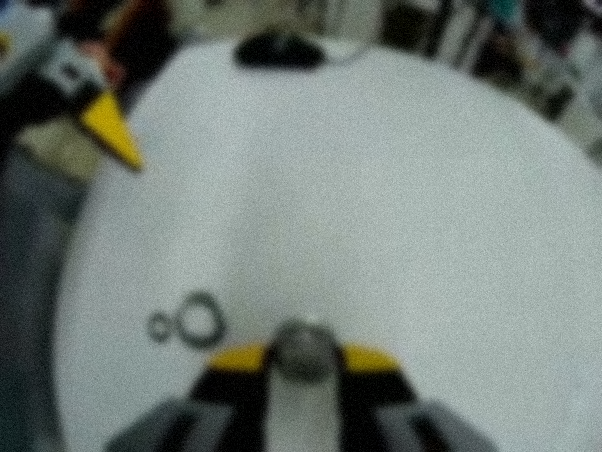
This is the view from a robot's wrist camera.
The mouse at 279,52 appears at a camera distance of 227 millimeters.
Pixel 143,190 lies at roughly 175 millimeters from the camera.
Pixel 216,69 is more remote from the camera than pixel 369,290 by 102 millimeters.
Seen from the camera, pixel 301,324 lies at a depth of 127 millimeters.
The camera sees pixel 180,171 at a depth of 181 millimeters.
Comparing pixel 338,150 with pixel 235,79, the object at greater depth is pixel 235,79.
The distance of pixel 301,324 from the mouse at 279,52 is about 275 millimeters.
